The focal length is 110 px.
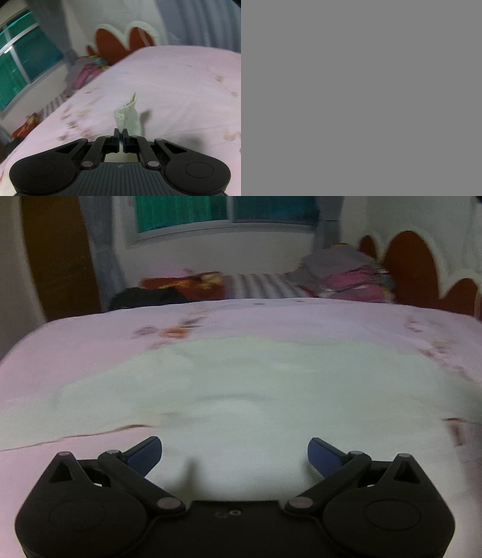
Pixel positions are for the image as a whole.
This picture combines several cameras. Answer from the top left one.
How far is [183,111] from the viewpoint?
20.5cm

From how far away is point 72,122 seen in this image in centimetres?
34.9

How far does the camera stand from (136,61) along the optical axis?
525 mm

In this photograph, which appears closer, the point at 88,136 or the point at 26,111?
the point at 88,136

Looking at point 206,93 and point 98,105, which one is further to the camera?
point 98,105

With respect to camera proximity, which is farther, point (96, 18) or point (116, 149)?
point (96, 18)

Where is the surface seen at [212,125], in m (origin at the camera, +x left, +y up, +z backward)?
(-0.171, -0.039, -0.150)

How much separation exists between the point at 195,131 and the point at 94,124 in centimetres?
24.0

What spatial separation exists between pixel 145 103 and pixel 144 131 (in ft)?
0.27

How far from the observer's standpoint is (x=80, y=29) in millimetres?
1498

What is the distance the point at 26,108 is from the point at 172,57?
200.7 centimetres

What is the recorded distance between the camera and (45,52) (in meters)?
1.38

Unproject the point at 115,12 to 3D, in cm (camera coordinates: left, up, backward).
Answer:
(3.7, 87.2, -80.3)

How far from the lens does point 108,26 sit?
0.92 m

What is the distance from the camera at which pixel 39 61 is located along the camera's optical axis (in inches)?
53.75

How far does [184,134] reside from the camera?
168 mm

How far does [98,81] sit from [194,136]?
460 mm

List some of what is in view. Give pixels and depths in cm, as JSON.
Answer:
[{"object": "bedspread", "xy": [180, 84], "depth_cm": 27.1}]
